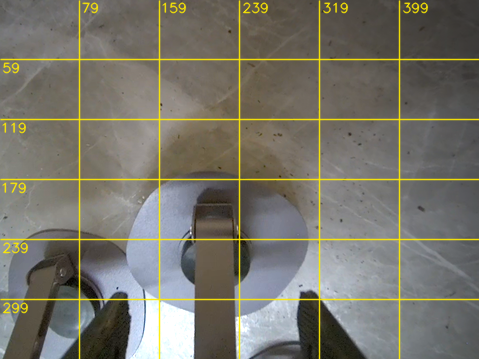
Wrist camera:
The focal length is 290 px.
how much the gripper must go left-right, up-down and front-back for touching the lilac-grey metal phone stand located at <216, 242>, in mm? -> 2 mm to the right; 6 mm up; 23 mm forward
